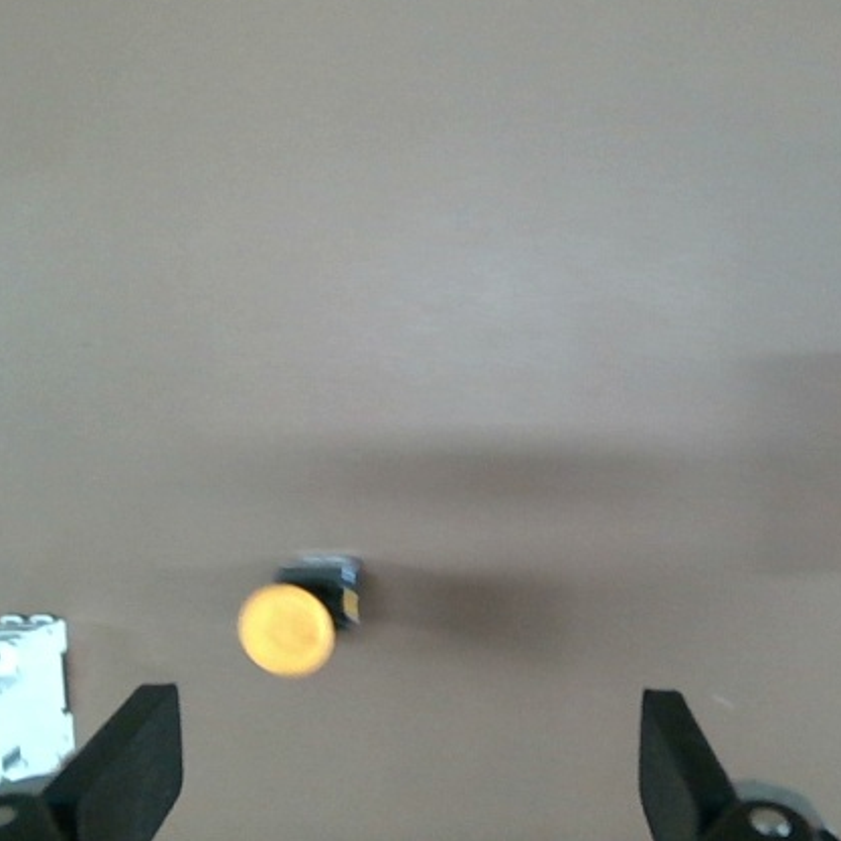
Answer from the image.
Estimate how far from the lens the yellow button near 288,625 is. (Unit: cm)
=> 33.2 centimetres.
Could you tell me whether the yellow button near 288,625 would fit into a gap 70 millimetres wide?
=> Yep.
